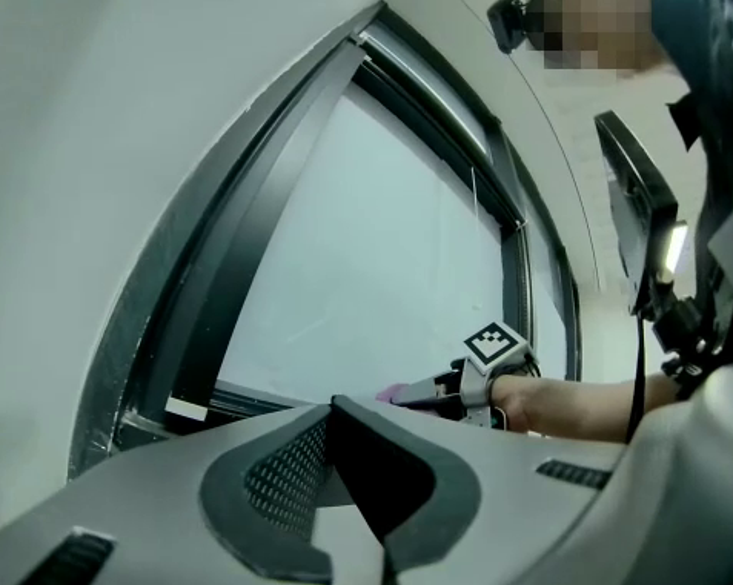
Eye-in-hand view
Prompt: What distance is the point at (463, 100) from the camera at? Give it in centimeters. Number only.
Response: 106.5

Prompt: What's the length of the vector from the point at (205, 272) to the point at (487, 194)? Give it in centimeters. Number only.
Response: 88.4

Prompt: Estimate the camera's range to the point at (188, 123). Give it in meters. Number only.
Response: 0.152

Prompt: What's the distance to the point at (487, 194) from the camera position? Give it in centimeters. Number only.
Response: 75.9

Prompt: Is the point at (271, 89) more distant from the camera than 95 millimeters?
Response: yes

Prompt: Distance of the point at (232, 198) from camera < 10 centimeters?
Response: no

